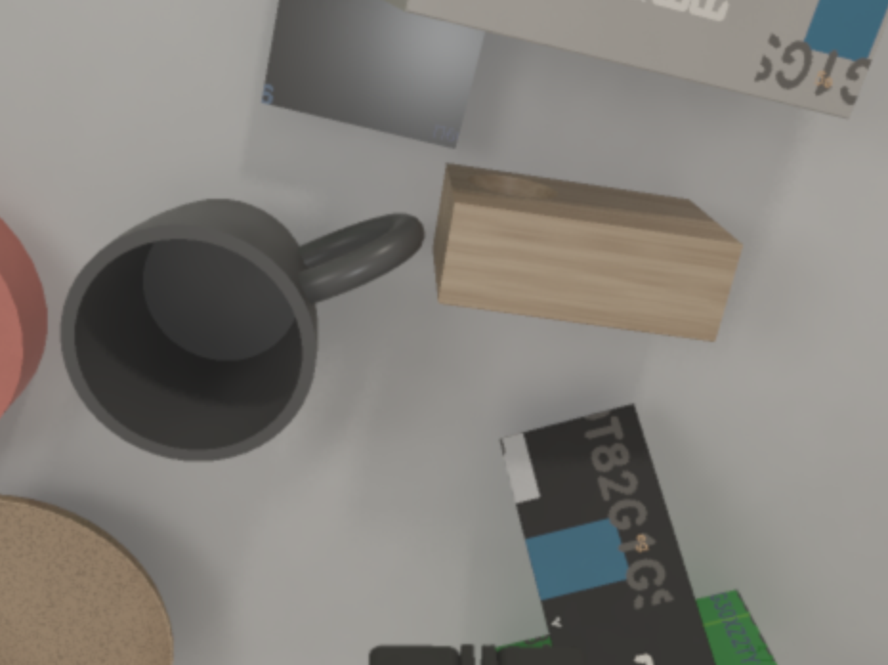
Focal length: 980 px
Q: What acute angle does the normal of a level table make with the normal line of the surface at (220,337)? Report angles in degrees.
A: 0°.
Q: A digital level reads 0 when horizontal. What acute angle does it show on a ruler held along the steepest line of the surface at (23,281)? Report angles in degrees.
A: 90°.
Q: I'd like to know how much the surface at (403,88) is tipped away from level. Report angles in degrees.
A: 0°.
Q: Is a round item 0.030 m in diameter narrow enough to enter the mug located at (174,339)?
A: Yes.
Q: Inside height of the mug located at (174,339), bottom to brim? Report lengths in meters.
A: 0.054 m.
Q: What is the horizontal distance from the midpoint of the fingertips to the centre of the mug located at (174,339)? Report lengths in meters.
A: 0.070 m.
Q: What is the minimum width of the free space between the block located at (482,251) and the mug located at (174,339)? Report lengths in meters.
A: 0.005 m.
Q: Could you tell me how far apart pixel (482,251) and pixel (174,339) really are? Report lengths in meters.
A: 0.119 m.
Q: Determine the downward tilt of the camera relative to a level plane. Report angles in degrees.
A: 69°.
